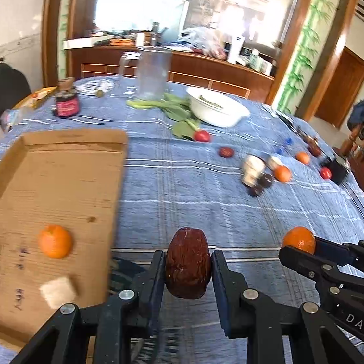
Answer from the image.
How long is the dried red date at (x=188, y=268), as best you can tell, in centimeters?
4 centimeters end to end.
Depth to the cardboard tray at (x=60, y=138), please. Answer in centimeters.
Around 26 centimeters.
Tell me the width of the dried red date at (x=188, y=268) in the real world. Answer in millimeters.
Looks like 26 millimeters.
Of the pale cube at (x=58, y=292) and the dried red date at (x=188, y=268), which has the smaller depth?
That would be the dried red date.
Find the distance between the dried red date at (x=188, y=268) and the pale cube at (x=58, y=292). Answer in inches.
My estimate is 5 inches.
